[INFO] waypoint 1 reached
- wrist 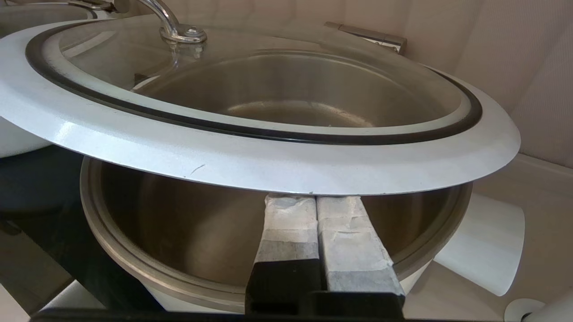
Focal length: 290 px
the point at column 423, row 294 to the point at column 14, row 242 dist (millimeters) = 414
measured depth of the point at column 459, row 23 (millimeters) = 321
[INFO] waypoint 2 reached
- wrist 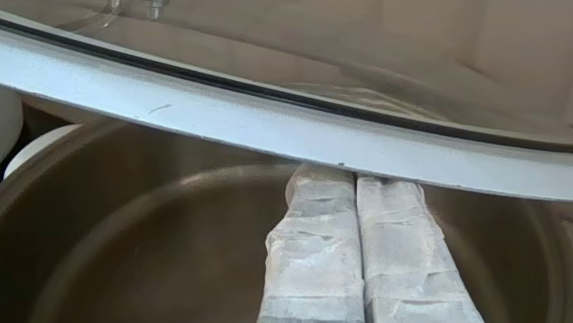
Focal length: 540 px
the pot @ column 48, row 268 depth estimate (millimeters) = 342
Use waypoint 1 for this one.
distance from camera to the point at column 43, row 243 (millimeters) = 300
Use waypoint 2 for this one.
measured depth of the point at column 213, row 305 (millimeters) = 376
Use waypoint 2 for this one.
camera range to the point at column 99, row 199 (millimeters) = 378
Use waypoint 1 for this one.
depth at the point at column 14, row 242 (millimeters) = 300
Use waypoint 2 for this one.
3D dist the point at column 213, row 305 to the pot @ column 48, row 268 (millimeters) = 110
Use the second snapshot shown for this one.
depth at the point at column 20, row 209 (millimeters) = 326
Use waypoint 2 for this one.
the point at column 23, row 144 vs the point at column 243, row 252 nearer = point at column 243, row 252
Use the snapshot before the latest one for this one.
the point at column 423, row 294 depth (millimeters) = 259
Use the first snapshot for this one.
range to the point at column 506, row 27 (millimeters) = 302
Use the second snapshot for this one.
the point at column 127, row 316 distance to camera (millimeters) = 360
